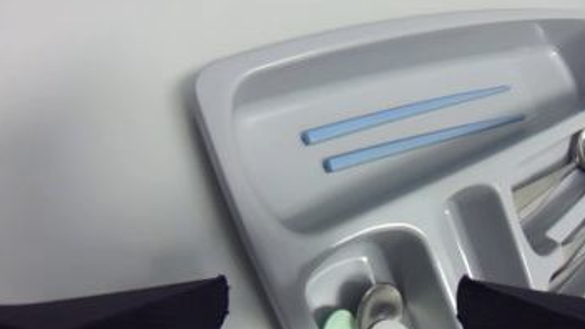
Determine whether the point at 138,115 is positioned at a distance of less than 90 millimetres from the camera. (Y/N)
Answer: N.
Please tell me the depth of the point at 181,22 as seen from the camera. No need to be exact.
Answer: 191 millimetres.
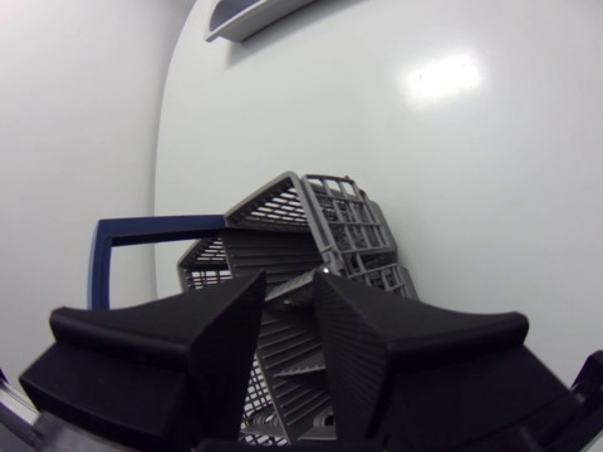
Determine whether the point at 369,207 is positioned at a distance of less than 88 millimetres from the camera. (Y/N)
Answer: N.
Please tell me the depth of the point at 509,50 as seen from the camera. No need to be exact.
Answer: 163 millimetres.
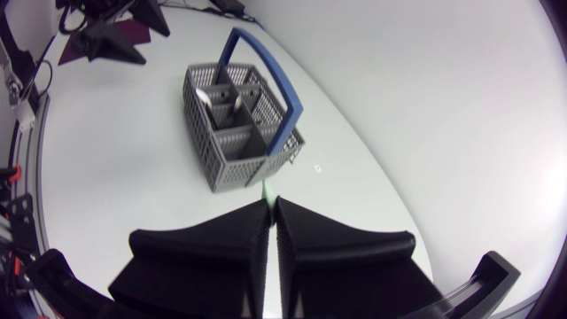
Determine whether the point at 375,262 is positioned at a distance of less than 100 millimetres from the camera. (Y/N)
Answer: Y.
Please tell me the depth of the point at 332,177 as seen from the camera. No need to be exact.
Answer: 491 millimetres.
